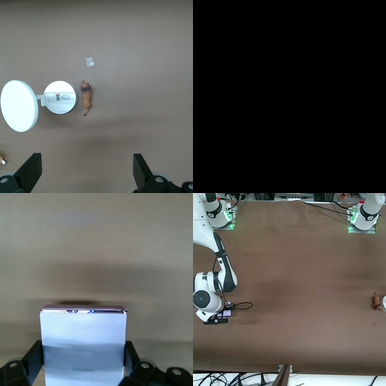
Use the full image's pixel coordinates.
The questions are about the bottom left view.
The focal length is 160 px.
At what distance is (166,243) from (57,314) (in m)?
0.13

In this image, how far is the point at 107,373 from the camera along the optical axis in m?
0.14

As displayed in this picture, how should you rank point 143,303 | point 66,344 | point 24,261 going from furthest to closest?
point 143,303 → point 24,261 → point 66,344

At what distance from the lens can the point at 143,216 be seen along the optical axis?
158 millimetres

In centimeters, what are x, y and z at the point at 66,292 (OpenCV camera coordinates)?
(-3.2, 0.3, 16.6)

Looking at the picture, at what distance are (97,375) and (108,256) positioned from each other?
0.12m

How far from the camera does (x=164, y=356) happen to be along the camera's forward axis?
0.653ft

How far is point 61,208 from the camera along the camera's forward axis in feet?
0.49

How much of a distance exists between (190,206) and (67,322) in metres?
0.17

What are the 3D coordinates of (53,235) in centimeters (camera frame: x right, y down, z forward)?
(-4.2, -5.3, 15.3)

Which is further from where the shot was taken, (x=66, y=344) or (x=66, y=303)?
(x=66, y=303)

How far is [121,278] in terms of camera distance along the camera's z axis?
0.17 meters

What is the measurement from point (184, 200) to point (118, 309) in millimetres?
133

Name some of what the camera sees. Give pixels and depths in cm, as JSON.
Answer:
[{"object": "phone", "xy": [83, 343], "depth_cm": 13.3}]

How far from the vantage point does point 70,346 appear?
0.13m

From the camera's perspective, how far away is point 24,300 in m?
0.16

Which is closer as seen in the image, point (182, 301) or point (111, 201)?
point (111, 201)

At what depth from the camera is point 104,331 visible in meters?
0.13
